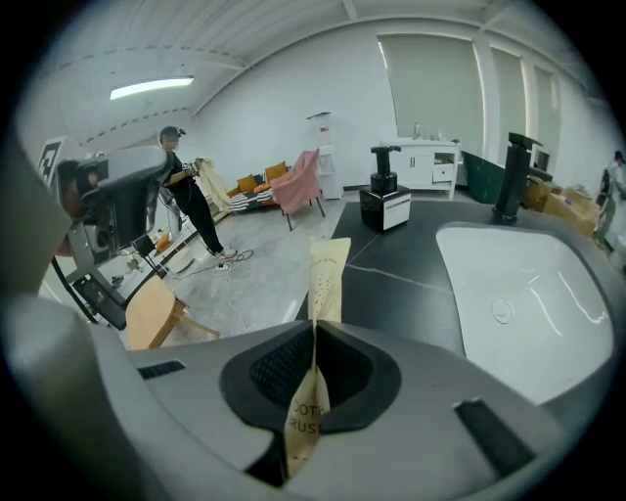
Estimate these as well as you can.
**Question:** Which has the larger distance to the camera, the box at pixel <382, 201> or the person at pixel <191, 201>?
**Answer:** person

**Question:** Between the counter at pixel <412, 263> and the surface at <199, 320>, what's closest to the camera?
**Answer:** counter at pixel <412, 263>

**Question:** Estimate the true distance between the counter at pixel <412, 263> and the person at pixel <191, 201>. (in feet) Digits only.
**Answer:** 6.1

